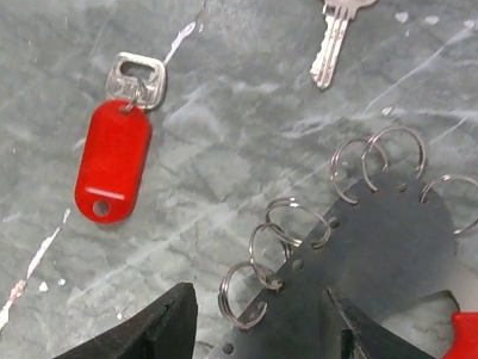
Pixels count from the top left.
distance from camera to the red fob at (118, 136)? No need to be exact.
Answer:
Approx. 18 cm
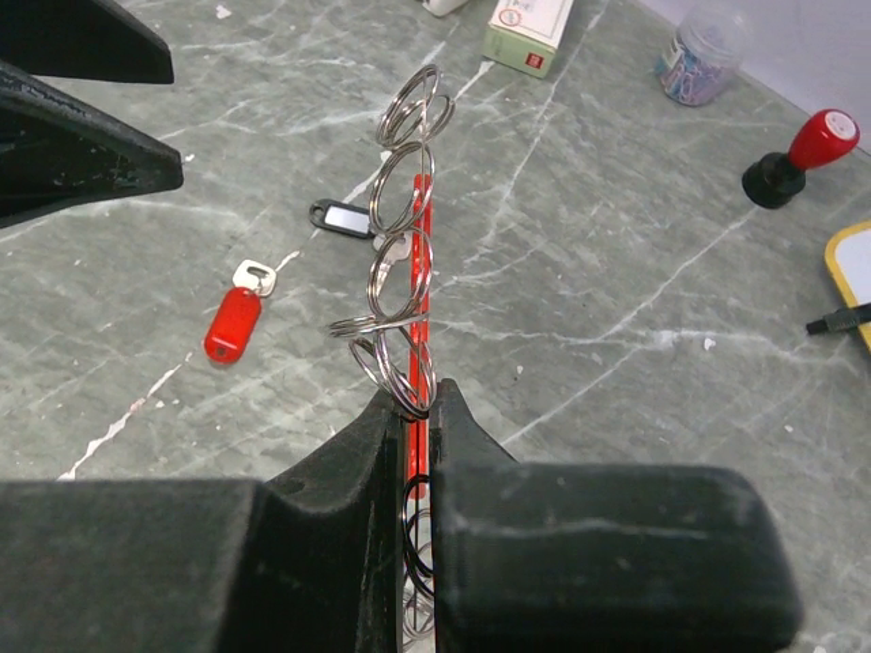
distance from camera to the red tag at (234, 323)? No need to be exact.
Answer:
Approx. 32 cm
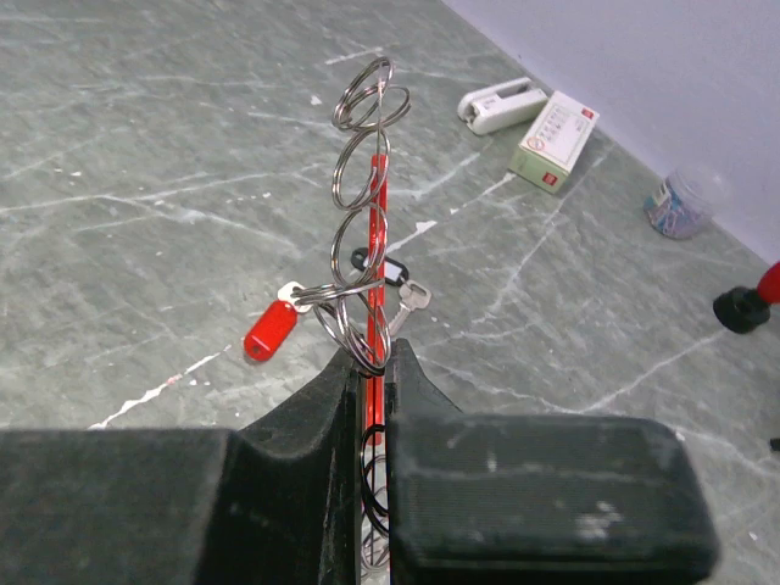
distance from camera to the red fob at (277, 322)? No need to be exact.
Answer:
Approx. 33 cm
